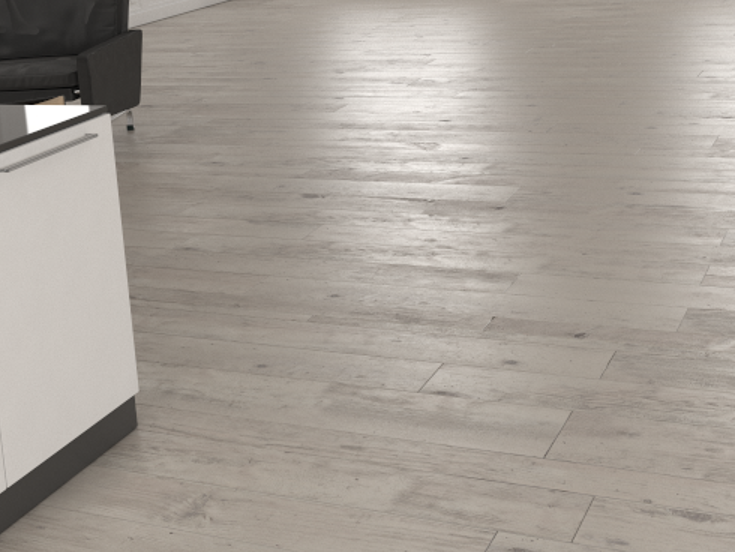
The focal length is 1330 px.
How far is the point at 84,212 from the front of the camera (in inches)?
131

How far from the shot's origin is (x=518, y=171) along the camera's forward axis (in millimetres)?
6046

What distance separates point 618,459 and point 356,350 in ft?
3.32

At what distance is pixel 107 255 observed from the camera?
3428 mm

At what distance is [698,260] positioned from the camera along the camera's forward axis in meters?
4.71

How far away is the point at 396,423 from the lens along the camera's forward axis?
11.8 feet

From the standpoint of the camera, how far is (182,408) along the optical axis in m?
3.76

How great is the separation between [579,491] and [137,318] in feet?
5.98

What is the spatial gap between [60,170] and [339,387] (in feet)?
3.53

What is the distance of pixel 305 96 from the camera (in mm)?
8206

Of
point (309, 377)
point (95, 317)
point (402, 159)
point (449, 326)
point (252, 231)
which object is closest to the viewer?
point (95, 317)

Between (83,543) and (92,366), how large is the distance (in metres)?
0.50

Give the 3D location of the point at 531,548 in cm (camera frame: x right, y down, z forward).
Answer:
(34, 56, 298)

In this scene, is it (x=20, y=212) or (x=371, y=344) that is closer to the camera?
(x=20, y=212)

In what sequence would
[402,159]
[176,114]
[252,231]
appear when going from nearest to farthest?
[252,231], [402,159], [176,114]

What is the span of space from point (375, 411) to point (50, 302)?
954mm

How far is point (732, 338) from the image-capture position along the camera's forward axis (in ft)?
13.2

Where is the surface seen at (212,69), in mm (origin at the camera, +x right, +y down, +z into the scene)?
(-1123, -1485, 9515)

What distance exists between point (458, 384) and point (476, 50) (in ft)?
19.7

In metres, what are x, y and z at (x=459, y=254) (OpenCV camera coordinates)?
(0.33, -0.08, 4.94)

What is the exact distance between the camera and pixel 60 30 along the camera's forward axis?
7231 millimetres

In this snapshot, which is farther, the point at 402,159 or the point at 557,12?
the point at 557,12

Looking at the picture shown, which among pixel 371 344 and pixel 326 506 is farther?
pixel 371 344
